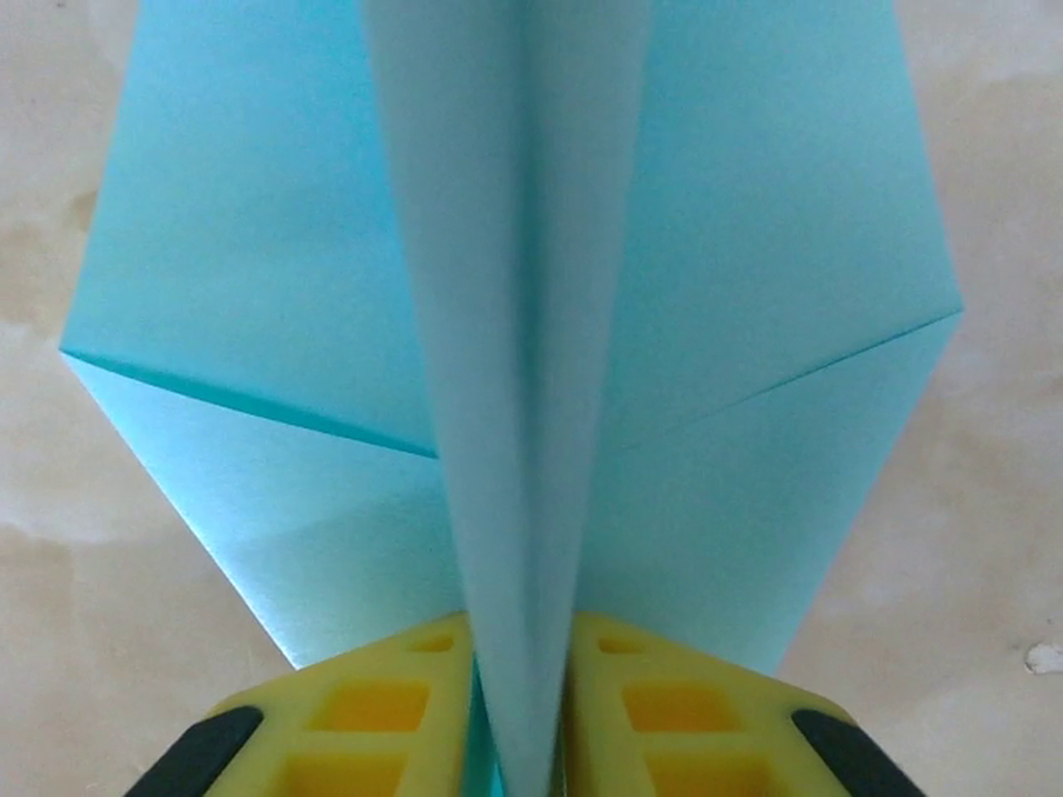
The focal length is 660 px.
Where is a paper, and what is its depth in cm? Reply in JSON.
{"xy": [304, 200], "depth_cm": 7.5}
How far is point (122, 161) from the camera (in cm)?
7.4
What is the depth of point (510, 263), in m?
0.07
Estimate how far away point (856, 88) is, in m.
0.07
